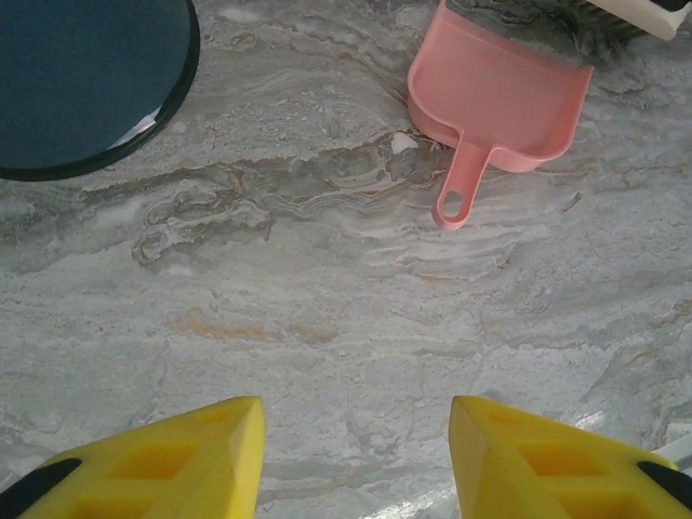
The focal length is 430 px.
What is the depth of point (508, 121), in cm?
35.5
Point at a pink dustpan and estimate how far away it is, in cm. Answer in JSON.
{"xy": [498, 102], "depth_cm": 35.9}
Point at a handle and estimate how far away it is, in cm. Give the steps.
Pixel: (469, 161)
Endpoints: (445, 181), (475, 193)
Apparent size = √((475 − 445)² + (193 − 181)²) = 32 px
Real size ≈ 2.3 cm
Depth = focal length × real size / apparent size = 430 × 2.3 / 32 = 30.9 cm
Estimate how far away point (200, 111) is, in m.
0.340
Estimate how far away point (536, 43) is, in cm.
37.5
